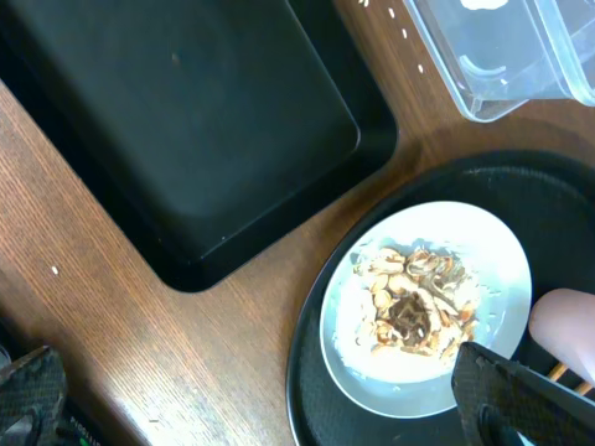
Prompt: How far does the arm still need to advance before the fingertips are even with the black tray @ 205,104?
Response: ~0.219 m

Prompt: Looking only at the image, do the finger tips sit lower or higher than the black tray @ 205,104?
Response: lower

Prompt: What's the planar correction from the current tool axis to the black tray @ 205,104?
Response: left by 0.040 m; up by 0.023 m

